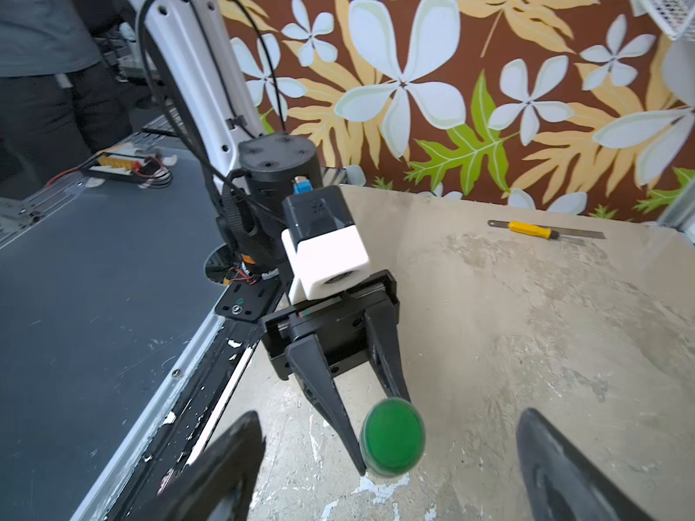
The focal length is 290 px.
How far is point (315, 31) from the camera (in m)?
0.52
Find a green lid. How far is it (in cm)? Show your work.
Location: (394, 426)
Edges: (361, 437), (425, 437)
Apparent size = 425 - 361 = 64 px
Physical size ~ 3.3 cm
Depth = focal length * physical size / apparent size = 290 * 3.3 / 64 = 15.0 cm
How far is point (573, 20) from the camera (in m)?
0.45
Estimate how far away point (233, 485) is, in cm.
8.0
